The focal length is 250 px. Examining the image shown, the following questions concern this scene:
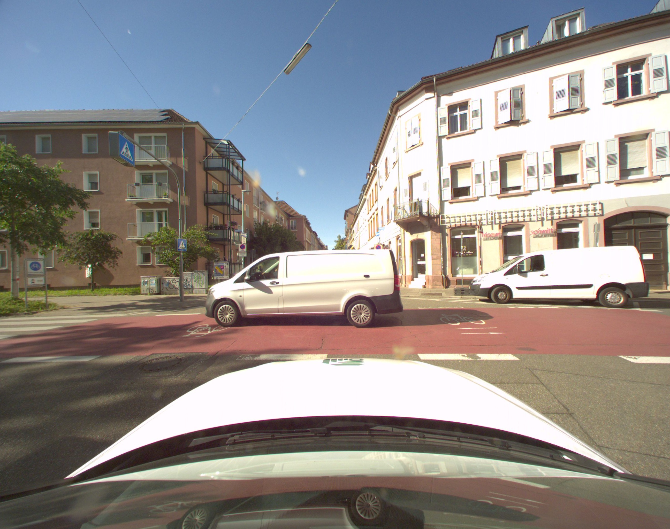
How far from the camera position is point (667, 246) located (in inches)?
447

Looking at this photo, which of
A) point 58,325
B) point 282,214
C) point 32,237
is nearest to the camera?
point 58,325

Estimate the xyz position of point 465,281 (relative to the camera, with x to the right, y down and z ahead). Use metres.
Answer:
(7.18, 1.06, 14.32)

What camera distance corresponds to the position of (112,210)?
18569 millimetres

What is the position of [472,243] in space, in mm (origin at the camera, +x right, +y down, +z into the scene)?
(10175, -1460, 19183)

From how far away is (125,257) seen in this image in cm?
1852

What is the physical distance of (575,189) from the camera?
12391 millimetres

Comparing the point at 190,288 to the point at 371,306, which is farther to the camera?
the point at 190,288

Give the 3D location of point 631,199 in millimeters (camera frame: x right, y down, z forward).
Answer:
(13543, -2907, 11645)

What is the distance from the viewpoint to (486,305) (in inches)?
336

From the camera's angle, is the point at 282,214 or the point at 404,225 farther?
the point at 282,214

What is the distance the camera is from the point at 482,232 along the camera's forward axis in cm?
1383

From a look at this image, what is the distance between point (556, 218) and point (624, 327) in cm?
952

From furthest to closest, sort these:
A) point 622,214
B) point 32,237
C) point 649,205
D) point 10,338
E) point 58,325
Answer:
1. point 622,214
2. point 649,205
3. point 32,237
4. point 58,325
5. point 10,338

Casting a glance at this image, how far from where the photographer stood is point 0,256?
18805 mm

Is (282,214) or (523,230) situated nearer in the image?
(523,230)

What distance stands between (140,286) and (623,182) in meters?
29.1

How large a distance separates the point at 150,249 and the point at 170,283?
576 cm

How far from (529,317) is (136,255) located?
921 inches

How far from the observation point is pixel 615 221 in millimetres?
14876

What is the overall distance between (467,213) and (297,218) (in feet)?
145

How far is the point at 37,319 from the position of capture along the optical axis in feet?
28.2

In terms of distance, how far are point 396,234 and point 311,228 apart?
55794mm
